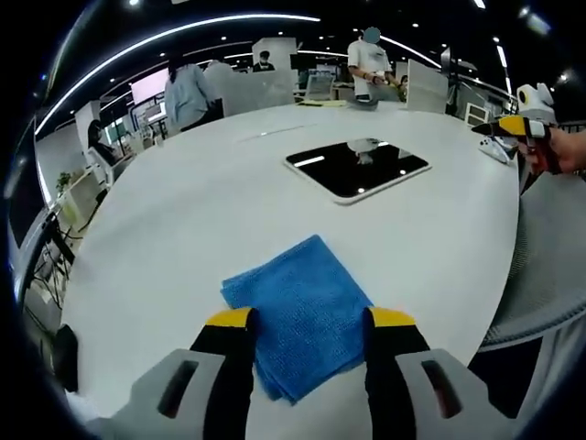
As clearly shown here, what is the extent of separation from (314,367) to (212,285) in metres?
0.110

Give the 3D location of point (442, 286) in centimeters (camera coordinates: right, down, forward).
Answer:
(12.2, 5.5, 13.2)

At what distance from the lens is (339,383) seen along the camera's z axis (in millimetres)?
90

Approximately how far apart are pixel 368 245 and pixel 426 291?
70 mm

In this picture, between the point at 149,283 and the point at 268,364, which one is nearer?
the point at 268,364

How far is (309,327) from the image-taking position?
0.363ft

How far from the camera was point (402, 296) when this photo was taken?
13.3 cm

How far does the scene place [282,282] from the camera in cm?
13.6

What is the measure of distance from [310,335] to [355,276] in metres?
0.065

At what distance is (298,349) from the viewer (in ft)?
0.331

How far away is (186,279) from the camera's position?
6.15 inches

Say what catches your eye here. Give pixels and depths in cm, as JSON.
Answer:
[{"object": "large white round-edged table", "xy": [184, 220], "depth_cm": 22.4}]

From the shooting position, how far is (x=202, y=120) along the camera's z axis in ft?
5.103

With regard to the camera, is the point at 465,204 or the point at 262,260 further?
the point at 465,204

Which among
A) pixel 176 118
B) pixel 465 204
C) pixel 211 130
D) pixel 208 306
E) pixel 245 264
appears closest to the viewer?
pixel 208 306

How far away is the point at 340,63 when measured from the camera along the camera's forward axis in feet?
13.831

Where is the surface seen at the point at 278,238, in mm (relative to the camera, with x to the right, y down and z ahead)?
(-25, 14, 190)

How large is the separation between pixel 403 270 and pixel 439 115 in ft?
5.157
